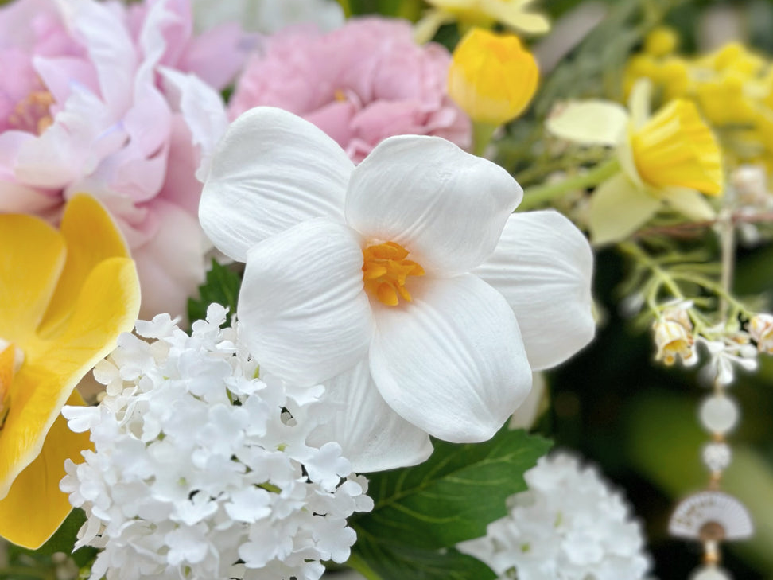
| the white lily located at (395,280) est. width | 10 cm |
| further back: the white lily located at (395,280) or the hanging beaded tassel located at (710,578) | The hanging beaded tassel |
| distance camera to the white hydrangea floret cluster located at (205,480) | 38 cm |
